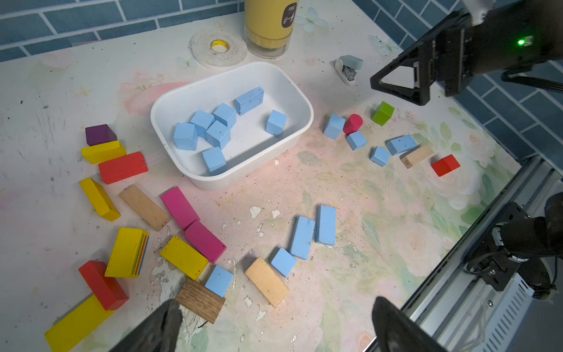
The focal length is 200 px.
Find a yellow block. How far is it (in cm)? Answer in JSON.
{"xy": [88, 316], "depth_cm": 23.4}
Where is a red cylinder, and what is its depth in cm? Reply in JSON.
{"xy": [354, 122], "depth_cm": 40.0}
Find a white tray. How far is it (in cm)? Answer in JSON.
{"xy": [253, 147], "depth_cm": 37.0}
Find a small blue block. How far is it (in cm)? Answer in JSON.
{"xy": [284, 262], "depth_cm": 29.3}
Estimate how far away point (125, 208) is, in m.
0.297
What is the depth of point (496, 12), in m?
0.196
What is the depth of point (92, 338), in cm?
23.6
